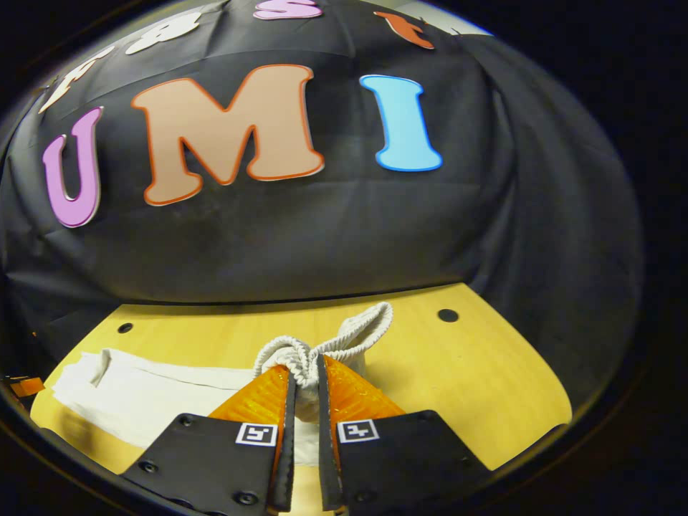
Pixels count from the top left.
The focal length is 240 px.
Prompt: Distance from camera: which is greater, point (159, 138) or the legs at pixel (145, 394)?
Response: point (159, 138)

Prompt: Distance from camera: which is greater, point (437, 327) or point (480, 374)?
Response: point (437, 327)

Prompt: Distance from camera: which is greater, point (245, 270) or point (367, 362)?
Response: point (245, 270)

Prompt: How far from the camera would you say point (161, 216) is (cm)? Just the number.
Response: 34.9

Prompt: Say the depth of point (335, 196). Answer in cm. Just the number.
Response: 45.3

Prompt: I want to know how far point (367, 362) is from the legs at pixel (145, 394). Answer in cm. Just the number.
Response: 41.9

